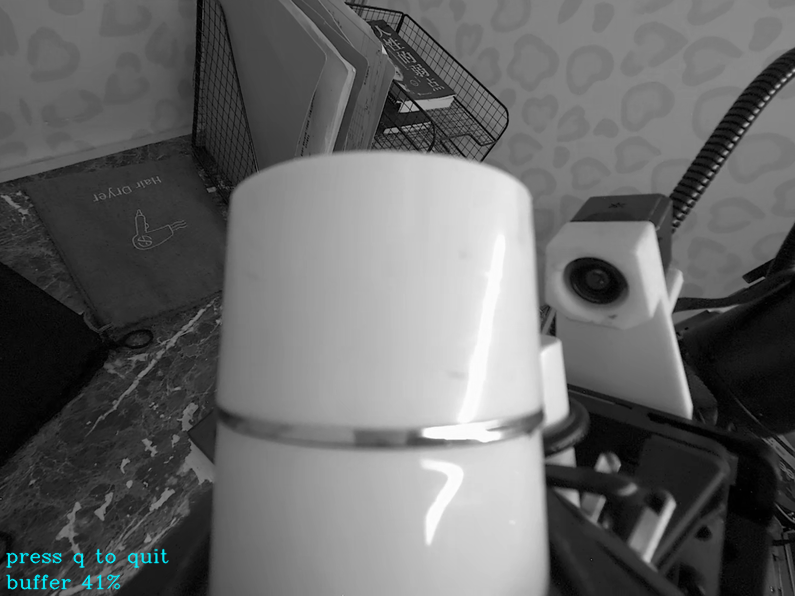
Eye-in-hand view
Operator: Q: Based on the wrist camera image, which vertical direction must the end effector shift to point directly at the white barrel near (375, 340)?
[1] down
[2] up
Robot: 2
